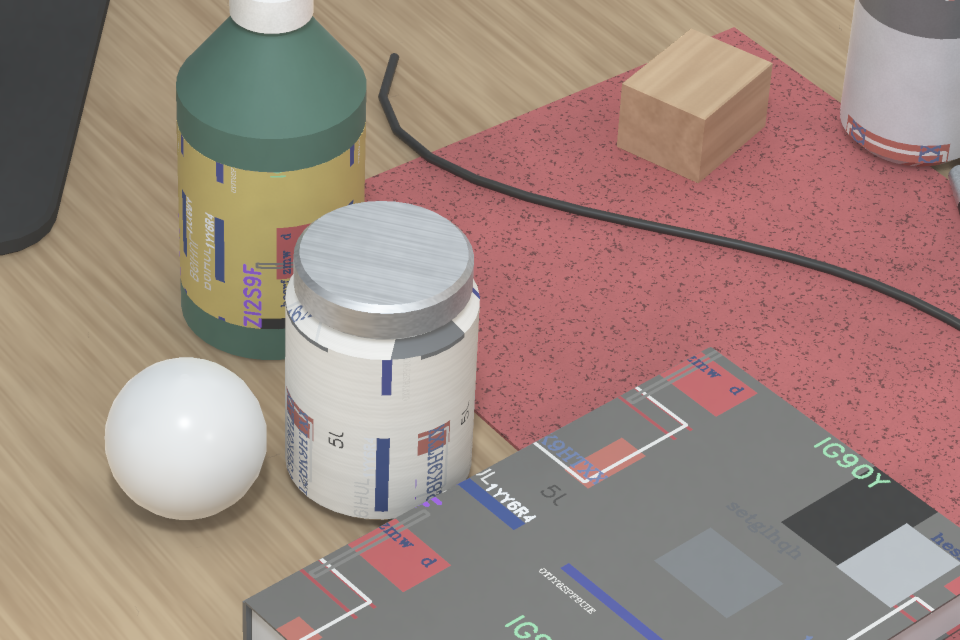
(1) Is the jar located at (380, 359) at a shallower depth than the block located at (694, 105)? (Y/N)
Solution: Y
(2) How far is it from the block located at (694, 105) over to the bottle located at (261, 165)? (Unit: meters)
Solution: roughly 0.218 m
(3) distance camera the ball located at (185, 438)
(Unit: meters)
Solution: roughly 1.092 m
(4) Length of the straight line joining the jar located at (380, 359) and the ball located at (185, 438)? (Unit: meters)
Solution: roughly 0.074 m
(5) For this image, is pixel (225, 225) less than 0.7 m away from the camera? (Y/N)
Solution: N
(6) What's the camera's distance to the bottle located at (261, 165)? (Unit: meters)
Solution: roughly 1.139 m
